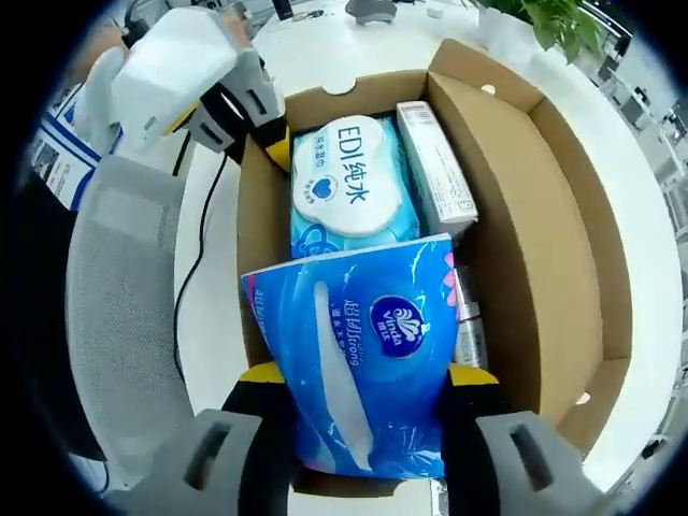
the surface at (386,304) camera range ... 7.1 cm
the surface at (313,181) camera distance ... 14.8 cm
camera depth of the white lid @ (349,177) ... 14.4 cm
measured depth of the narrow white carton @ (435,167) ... 13.6 cm
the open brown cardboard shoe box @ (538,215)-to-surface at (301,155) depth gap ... 4.6 cm
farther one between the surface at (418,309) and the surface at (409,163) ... the surface at (409,163)
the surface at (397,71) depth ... 13.2 cm
